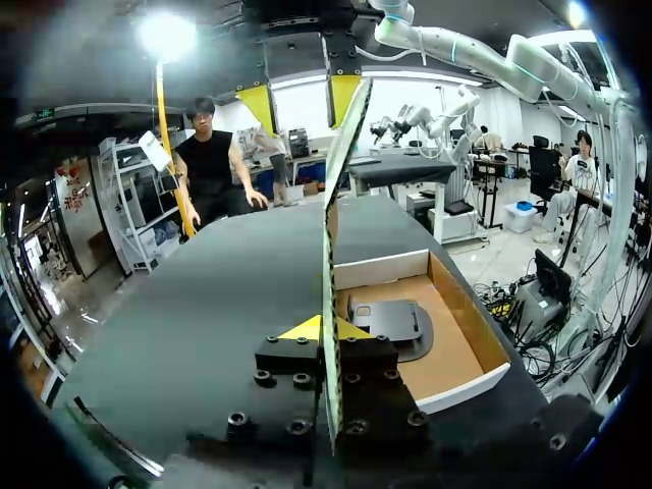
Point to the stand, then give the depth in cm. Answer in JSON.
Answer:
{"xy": [392, 324], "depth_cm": 18.8}

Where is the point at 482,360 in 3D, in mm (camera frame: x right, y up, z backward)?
(140, -109, -135)

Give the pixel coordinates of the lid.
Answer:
(334, 204)

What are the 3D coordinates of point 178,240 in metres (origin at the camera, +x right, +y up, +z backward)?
(-2.142, -0.017, -2.566)

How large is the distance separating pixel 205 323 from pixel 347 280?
21.3 cm

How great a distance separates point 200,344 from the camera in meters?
0.217

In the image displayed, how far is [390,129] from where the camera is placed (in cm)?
190.1

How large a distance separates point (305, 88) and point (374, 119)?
5.529ft

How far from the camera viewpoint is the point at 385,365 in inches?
2.84

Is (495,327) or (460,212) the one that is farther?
(460,212)

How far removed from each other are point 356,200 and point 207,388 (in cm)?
62.5

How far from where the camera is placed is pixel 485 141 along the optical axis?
10.907ft

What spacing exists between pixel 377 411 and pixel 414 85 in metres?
5.510

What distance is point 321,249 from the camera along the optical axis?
408mm

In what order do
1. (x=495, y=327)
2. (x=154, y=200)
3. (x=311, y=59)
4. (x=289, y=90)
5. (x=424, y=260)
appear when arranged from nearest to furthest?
(x=495, y=327), (x=424, y=260), (x=154, y=200), (x=311, y=59), (x=289, y=90)

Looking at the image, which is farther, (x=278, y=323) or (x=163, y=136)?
(x=163, y=136)

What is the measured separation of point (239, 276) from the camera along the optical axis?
1.180 feet

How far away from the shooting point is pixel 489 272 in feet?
4.251

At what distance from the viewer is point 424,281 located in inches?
10.53
